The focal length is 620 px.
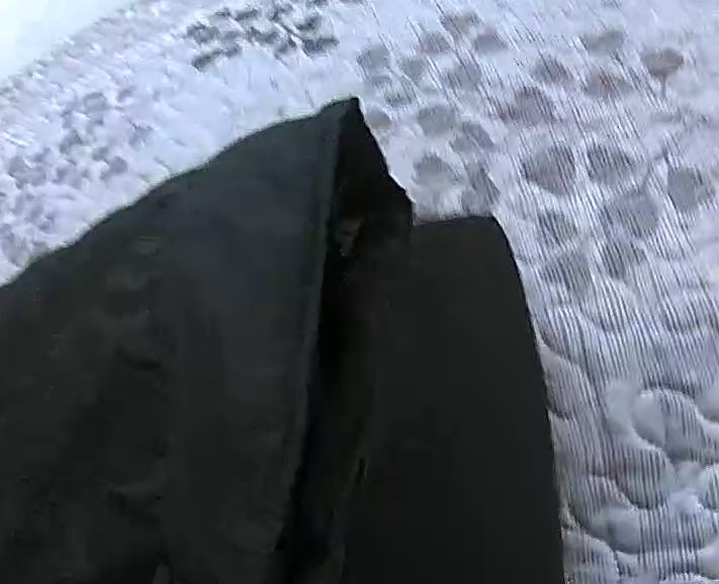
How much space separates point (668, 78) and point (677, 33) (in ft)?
0.124

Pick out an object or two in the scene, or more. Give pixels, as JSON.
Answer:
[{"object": "pants", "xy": [201, 384]}]

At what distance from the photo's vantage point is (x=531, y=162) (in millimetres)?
271

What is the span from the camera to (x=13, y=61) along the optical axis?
683 millimetres

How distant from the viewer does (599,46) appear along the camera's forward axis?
0.291m

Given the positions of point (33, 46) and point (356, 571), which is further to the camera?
point (33, 46)

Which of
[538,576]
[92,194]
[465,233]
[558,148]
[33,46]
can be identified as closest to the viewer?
[538,576]

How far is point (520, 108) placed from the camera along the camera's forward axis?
28.9 centimetres

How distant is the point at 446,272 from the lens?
0.213 meters

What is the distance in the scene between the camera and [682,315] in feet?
0.694

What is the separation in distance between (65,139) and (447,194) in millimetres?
354

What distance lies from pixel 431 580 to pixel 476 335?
0.078 meters

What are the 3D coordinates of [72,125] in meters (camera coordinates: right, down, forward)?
(-0.238, -0.153, 0.484)

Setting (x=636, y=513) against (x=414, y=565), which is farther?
(x=636, y=513)

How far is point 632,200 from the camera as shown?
24.3cm

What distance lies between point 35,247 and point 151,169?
0.340ft

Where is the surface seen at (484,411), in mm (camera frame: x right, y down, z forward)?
(39, 35, 185)

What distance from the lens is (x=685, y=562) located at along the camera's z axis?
0.175m
